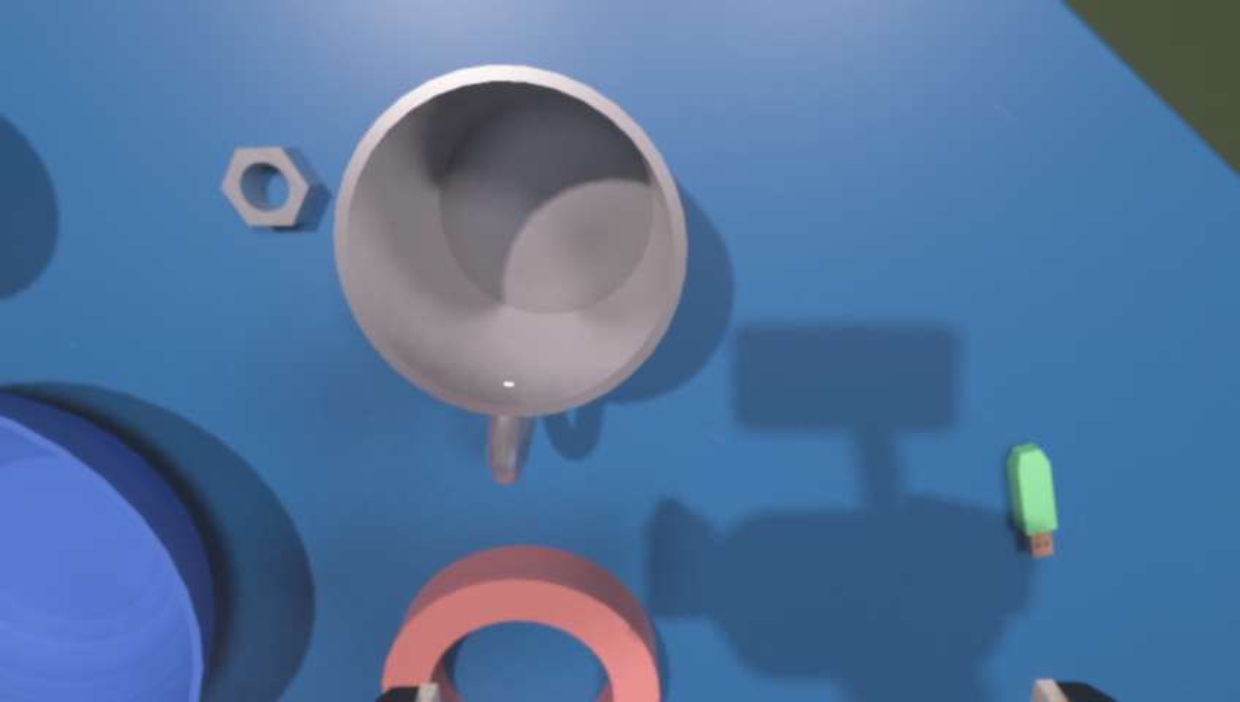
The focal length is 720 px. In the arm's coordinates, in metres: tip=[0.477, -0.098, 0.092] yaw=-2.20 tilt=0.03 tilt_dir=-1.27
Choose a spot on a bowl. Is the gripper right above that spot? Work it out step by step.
Bowl: pixel (94, 569)
Spot straight below the gripper: (657, 339)
Error right in the image ≈ -0.234 m
Error up in the image ≈ -0.093 m
Image right, in the arm's axes = (cos(yaw), sin(yaw)) = (cos(-2.20), sin(-2.20)) = (-0.589, -0.808)
Image up, in the arm's axes = (-sin(yaw), cos(yaw)) = (0.808, -0.589)
Move = error right * image right + error up * image up = -0.234 * (-0.589, -0.808) + (-0.093) * (0.808, -0.589) = (0.063, 0.244) m
New position = tip + move = (0.477, -0.098) + (0.063, 0.244) = (0.540, 0.146) m
Distance to move = sqrt(0.063^2 + 0.244^2) = 0.252 m
Lined up (within 0.02 m)? 0.252 >= 0.02, so no
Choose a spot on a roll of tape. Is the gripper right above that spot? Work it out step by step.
Roll of tape: pixel (528, 595)
Spot straight below the gripper: (657, 339)
Error right in the image ≈ -0.052 m
Error up in the image ≈ -0.096 m
Image right, in the arm's axes = (cos(yaw), sin(yaw)) = (cos(-2.20), sin(-2.20)) = (-0.589, -0.808)
Image up, in the arm's axes = (-sin(yaw), cos(yaw)) = (0.808, -0.589)
Move = error right * image right + error up * image up = -0.052 * (-0.589, -0.808) + (-0.096) * (0.808, -0.589) = (-0.047, 0.099) m
New position = tip + move = (0.477, -0.098) + (-0.047, 0.099) = (0.430, 0.001) m
Distance to move = sqrt((-0.047)^2 + 0.099^2) = 0.110 m
Lined up (within 0.02 m)? 0.110 >= 0.02, so no
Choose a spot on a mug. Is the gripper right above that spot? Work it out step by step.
Mug: pixel (509, 246)
Spot straight below the gripper: (657, 339)
Error right in the image ≈ -0.053 m
Error up in the image ≈ 0.038 m
Image right, in the arm's axes = (cos(yaw), sin(yaw)) = (cos(-2.20), sin(-2.20)) = (-0.589, -0.808)
Image up, in the arm's axes = (-sin(yaw), cos(yaw)) = (0.808, -0.589)
Move = error right * image right + error up * image up = -0.053 * (-0.589, -0.808) + 0.038 * (0.808, -0.589) = (0.062, 0.020) m
New position = tip + move = (0.477, -0.098) + (0.062, 0.020) = (0.539, -0.078) m
Distance to move = sqrt(0.062^2 + 0.020^2) = 0.065 m
Lined up (within 0.02 m)? 0.065 >= 0.02, so no
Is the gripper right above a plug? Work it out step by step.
Plug: pixel (1033, 497)
Spot straight below the gripper: (657, 339)
Error right in the image ≈ 0.148 m
Error up in the image ≈ -0.066 m
Image right, in the arm's axes = (cos(yaw), sin(yaw)) = (cos(-2.20), sin(-2.20)) = (-0.589, -0.808)
Image up, in the arm's axes = (-sin(yaw), cos(yaw)) = (0.808, -0.589)
Move = error right * image right + error up * image up = 0.148 * (-0.589, -0.808) + (-0.066) * (0.808, -0.589) = (-0.140, -0.081) m
New position = tip + move = (0.477, -0.098) + (-0.140, -0.081) = (0.337, -0.179) m
Distance to move = sqrt((-0.140)^2 + (-0.081)^2) = 0.162 m
Lined up (within 0.02 m)? 0.162 >= 0.02, so no
